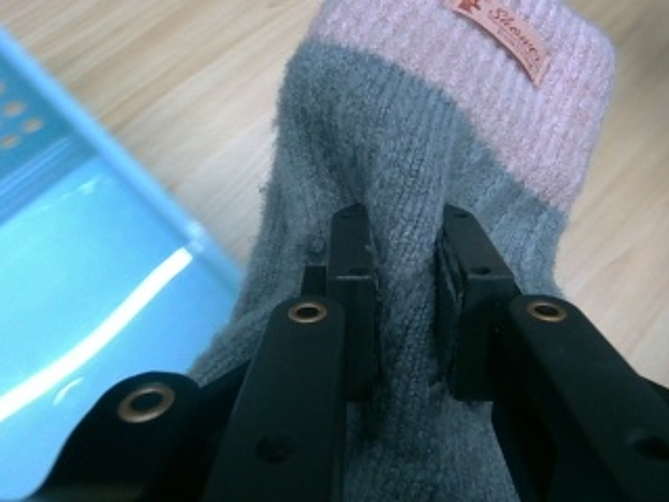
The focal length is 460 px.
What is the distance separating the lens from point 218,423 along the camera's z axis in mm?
68

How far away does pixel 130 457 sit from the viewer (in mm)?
53

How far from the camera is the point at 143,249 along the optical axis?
0.908 ft

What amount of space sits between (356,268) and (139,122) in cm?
26.4

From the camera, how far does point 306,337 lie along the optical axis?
69 millimetres

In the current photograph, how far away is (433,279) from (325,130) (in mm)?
49

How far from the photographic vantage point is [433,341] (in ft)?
0.311

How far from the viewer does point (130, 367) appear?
25.8 cm

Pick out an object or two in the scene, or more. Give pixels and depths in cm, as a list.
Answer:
- sock [448, 157]: 10.7 cm
- basket [19, 210]: 28.1 cm

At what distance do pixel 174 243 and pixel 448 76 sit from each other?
20.7 cm

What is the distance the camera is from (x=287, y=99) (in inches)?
4.95

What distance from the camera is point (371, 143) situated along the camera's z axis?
0.108 m

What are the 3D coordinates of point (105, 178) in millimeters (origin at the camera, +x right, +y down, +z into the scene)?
(-139, -44, 288)

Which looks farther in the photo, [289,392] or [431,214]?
[431,214]

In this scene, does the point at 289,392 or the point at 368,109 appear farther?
the point at 368,109

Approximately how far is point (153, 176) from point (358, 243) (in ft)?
0.764

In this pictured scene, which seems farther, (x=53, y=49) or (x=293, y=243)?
(x=53, y=49)

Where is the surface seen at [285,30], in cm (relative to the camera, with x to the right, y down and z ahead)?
(-3.4, -15.5, 32.1)
